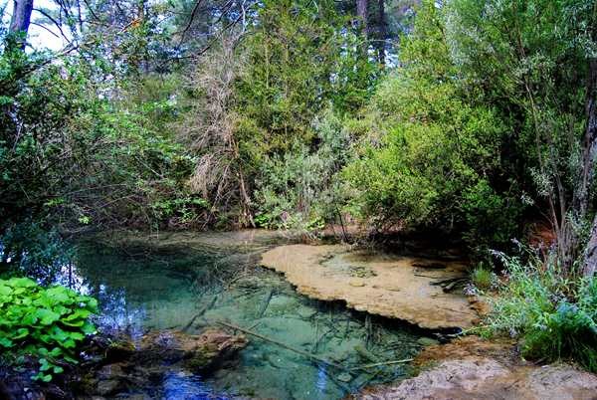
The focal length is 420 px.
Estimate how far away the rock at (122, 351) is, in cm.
421.5
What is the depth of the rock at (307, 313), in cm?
562.9
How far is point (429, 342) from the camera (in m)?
4.562
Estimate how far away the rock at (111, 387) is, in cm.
361.7
